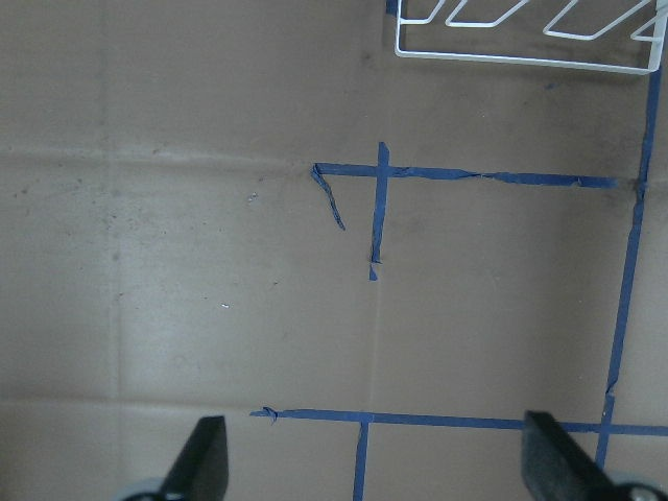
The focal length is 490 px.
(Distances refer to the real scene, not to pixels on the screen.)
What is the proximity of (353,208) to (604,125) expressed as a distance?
0.776 ft

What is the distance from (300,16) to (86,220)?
268mm

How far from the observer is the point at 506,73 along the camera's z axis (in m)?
0.427

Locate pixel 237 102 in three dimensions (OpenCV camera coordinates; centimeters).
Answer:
(-8.8, -13.2, 43.3)

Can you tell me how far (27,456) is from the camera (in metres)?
0.489

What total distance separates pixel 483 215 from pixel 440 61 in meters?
0.143

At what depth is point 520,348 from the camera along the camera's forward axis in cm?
46.6

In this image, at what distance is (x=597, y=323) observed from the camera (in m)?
0.462

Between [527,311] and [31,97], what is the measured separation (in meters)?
0.495

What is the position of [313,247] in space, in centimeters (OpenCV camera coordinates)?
(-2.1, -0.2, 45.2)

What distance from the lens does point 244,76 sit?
429mm

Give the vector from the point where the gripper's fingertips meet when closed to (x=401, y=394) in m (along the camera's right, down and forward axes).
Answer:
(0.052, 0.083, 0.314)

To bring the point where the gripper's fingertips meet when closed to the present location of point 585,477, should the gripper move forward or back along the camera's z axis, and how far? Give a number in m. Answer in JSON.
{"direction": "back", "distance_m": 0.050}

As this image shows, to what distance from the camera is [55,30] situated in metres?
0.424

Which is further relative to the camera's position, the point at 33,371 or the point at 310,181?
the point at 33,371

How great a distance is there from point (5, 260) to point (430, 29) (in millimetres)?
444

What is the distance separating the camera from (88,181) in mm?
444

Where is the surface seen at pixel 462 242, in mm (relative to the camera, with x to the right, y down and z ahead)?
(117, -7, 451)

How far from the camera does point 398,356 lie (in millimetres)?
468

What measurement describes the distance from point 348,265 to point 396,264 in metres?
0.045

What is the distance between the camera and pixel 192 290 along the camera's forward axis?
1.509 feet

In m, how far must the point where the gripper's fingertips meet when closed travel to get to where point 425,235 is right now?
0.307

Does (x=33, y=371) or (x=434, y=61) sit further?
(x=33, y=371)

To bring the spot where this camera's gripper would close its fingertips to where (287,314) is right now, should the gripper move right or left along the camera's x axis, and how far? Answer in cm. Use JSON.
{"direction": "left", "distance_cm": 5.8}

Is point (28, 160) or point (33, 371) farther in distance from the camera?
point (33, 371)
